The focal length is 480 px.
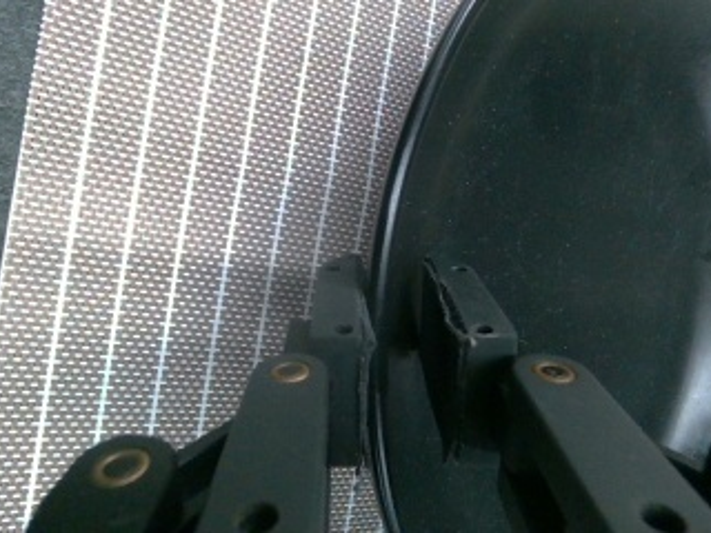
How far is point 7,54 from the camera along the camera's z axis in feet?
2.157

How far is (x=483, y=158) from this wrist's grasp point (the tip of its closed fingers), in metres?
0.045

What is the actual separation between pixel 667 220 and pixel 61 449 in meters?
0.219

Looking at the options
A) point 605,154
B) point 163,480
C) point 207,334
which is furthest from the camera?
point 605,154

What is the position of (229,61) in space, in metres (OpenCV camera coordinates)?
(-0.034, -0.056, 0.130)

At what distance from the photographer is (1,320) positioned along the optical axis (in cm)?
11.2

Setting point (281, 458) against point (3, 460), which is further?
point (3, 460)

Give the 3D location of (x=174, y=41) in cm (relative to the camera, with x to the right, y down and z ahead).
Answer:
(-4.7, -5.8, 12.3)

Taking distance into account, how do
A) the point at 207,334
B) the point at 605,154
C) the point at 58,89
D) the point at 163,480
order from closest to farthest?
the point at 163,480 < the point at 58,89 < the point at 207,334 < the point at 605,154

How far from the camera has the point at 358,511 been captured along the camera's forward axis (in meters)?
0.159

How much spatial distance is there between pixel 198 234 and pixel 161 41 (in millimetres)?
50

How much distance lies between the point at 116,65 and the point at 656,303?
7.98 inches

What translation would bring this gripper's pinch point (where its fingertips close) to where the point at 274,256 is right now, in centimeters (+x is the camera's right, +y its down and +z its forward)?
(-3.1, -1.1, 2.6)

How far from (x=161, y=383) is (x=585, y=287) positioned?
0.467 ft

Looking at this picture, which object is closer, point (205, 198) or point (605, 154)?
point (205, 198)

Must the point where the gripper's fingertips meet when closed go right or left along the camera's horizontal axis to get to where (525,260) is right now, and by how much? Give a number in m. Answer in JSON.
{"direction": "right", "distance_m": 0.046}

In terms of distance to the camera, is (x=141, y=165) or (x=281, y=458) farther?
(x=141, y=165)

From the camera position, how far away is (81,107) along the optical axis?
0.377 feet

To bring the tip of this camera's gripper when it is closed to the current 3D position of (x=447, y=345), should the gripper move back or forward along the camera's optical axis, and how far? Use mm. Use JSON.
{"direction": "back", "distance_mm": 32}

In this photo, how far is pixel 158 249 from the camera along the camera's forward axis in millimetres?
126

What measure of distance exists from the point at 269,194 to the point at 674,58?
155 millimetres

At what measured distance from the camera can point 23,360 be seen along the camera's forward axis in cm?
11.4

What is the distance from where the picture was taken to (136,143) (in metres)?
0.121

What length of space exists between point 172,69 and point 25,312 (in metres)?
0.071

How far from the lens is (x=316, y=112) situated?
0.464 feet

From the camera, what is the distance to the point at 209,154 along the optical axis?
129 millimetres

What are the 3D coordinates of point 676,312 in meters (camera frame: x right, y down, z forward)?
(0.130, 0.018, 0.197)
